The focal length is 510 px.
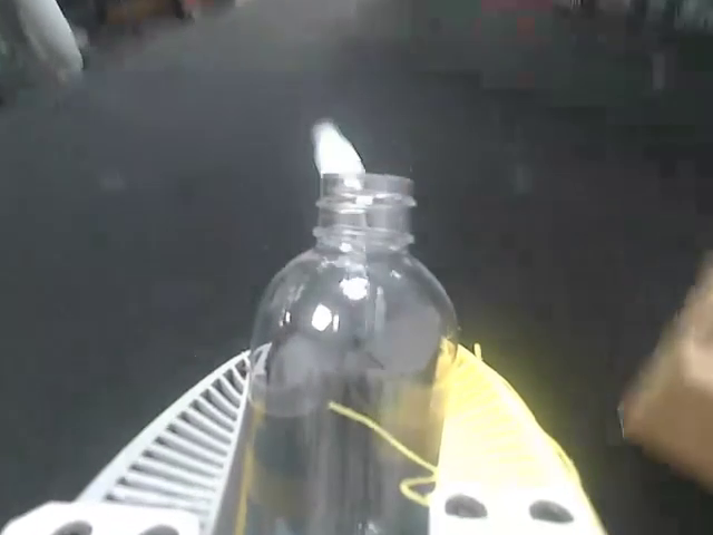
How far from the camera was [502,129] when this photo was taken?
0.287 m

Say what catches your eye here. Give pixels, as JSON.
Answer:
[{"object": "uncapped clear bottle", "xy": [351, 368]}]

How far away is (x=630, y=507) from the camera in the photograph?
0.555 feet

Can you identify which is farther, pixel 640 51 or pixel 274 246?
pixel 640 51

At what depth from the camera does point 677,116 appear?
29.0cm

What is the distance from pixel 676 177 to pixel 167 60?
1.084 ft

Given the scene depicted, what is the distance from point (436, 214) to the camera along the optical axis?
0.252 metres

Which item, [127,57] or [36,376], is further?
[127,57]

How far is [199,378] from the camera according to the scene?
0.205m

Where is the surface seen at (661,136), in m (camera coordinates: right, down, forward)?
(0.175, -0.069, 0.279)

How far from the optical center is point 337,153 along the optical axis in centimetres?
28.6

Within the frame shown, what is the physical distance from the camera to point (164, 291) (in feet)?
0.767

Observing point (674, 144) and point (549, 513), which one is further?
point (674, 144)

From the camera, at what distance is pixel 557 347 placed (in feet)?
0.675

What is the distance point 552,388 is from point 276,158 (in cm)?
18.3

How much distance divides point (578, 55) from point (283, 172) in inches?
8.49

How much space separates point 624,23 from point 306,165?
26.1cm

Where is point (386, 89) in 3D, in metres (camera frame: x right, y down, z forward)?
(0.027, -0.109, 0.320)
